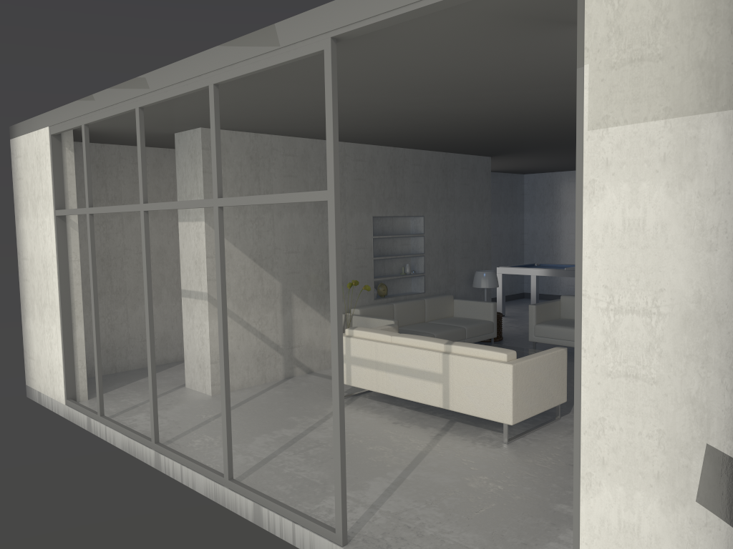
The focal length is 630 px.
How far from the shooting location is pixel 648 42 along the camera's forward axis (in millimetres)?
1943

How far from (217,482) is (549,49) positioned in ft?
10.5

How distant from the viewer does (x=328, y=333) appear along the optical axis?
7.00 meters

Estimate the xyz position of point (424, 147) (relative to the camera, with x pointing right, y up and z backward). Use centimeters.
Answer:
(71, 154, -772)

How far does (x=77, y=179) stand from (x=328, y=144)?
4.61 metres

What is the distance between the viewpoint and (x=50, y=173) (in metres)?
5.62

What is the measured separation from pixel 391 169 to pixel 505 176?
5.26 m

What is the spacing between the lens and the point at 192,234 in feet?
19.8

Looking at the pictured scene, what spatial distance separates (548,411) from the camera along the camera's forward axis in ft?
17.4

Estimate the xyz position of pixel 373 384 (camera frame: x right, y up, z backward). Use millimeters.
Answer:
(59, -952, -5464)

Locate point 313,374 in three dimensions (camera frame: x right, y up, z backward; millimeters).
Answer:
(-569, -1066, -6776)

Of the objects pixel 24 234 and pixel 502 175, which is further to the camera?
pixel 502 175

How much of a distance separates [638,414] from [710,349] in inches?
12.5

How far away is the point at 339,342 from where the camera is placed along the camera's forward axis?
10.1ft

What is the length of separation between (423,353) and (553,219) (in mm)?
8148

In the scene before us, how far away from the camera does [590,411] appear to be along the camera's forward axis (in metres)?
2.16

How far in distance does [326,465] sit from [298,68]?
2.53m

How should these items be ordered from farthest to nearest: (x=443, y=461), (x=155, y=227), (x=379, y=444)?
1. (x=155, y=227)
2. (x=379, y=444)
3. (x=443, y=461)

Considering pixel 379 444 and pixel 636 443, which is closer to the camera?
pixel 636 443

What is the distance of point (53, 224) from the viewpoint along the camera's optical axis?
223 inches

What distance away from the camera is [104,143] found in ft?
22.2

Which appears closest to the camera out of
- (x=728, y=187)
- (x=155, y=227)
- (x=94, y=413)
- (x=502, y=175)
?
(x=728, y=187)

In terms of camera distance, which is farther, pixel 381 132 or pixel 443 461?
pixel 381 132
